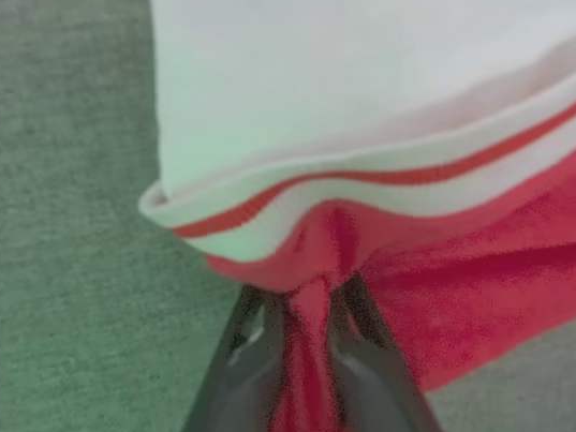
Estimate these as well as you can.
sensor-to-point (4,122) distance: 8.4cm
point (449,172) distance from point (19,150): 7.3cm
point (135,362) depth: 10.0cm
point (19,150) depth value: 8.5cm
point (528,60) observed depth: 9.1cm
